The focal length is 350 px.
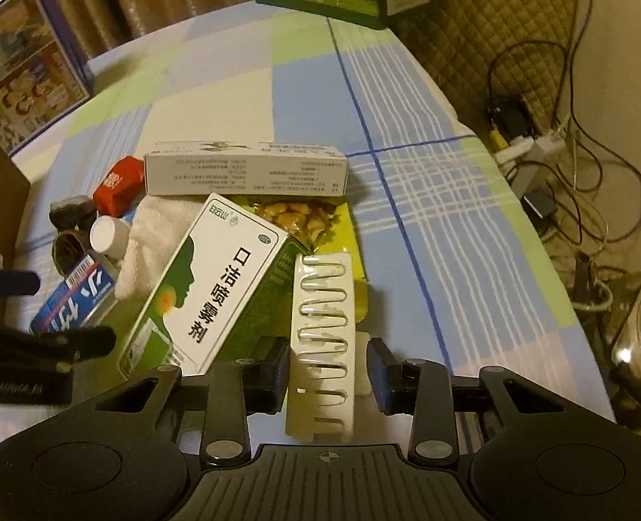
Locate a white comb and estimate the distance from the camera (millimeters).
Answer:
(324,351), 131 millimeters

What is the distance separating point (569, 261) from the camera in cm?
51.5

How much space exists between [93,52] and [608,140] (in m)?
1.852

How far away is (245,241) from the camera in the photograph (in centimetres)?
16.6

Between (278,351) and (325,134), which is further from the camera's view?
(325,134)

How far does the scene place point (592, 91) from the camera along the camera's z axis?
0.521 meters

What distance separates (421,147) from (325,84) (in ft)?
0.422

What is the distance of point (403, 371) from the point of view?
0.321 feet

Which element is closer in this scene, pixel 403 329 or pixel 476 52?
pixel 403 329

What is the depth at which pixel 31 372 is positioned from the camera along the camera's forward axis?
11.7 cm

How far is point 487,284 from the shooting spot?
20.0cm

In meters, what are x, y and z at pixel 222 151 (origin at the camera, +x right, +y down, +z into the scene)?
(-0.059, -0.066, 0.205)

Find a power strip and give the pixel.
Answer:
[530,144]

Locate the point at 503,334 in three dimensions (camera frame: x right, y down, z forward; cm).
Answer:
(10.4, 4.3, 18.3)

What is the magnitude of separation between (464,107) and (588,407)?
0.668 m

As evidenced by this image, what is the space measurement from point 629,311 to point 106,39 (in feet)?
5.983

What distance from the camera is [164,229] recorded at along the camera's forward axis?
0.634ft

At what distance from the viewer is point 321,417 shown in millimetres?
121

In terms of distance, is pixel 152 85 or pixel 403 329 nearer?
pixel 403 329
